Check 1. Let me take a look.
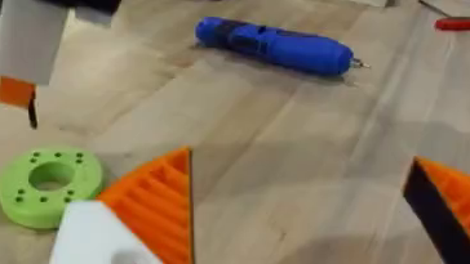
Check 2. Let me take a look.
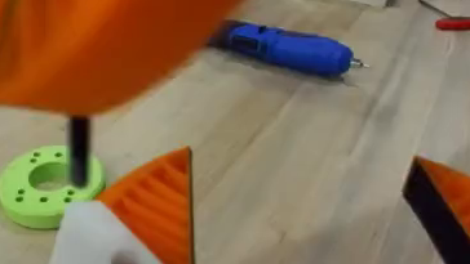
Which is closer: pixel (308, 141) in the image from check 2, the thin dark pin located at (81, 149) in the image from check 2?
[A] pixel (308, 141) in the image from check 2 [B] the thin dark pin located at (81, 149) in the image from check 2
B

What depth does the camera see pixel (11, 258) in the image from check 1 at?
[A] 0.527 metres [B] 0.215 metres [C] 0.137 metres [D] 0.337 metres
D

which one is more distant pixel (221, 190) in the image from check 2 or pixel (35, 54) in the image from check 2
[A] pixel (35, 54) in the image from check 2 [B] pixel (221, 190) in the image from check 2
B

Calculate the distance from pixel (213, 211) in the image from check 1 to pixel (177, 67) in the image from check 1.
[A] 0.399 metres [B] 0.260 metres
B

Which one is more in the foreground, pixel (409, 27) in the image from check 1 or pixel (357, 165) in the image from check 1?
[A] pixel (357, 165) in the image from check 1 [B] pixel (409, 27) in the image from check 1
A

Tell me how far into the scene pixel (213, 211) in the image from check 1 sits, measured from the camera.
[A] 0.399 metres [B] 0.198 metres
A

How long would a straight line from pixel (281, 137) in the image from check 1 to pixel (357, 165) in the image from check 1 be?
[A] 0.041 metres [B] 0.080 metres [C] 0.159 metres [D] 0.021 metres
B

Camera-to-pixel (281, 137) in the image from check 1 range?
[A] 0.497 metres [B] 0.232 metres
A

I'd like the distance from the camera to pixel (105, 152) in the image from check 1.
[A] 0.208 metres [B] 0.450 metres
B

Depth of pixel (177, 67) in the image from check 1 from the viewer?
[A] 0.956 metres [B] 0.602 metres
B

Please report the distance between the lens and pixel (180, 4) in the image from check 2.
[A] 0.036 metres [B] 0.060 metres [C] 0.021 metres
B

